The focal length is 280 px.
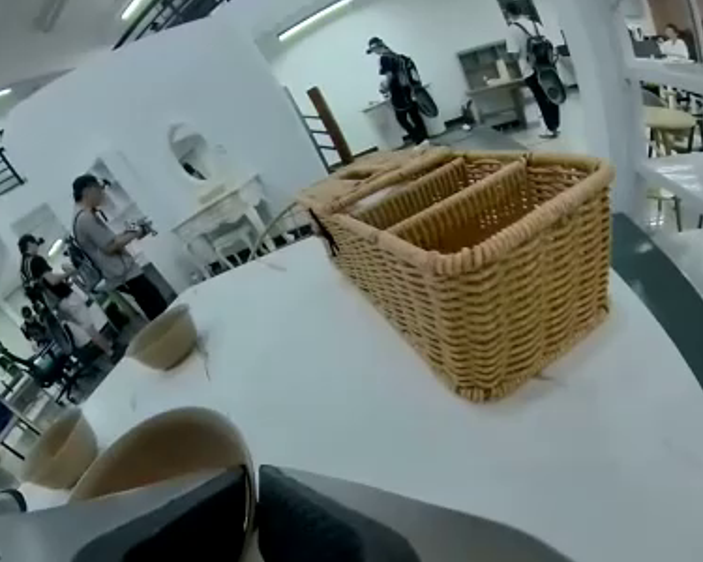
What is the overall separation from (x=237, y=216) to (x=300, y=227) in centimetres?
67.0

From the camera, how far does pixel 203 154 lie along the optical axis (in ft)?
7.930

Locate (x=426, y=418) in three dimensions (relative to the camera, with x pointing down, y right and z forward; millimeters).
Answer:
(77, 47, 156)

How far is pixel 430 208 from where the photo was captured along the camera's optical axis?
174mm

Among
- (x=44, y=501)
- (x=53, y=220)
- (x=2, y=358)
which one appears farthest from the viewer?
(x=53, y=220)

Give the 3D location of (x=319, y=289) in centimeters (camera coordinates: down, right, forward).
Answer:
(1.0, -3.7, 33.8)

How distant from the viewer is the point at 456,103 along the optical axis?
419.2 cm

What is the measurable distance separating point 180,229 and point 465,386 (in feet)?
9.623

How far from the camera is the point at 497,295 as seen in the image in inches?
5.01

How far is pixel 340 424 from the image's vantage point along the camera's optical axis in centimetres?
16.9

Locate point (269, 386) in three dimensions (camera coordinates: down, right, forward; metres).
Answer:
(0.090, -0.067, 0.221)

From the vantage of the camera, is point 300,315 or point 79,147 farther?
point 79,147

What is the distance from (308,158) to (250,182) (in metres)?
0.557

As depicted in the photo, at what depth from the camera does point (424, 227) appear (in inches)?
6.80

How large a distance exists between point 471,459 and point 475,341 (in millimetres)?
59

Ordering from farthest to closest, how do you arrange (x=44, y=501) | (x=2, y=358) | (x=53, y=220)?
(x=53, y=220)
(x=2, y=358)
(x=44, y=501)

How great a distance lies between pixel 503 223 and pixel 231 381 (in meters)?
0.259

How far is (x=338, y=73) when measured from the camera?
4165 millimetres

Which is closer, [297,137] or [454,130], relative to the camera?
[297,137]

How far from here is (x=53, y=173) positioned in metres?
2.366

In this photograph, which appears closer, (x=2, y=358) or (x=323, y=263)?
(x=323, y=263)

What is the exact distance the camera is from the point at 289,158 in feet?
8.128

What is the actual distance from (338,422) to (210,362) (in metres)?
0.193
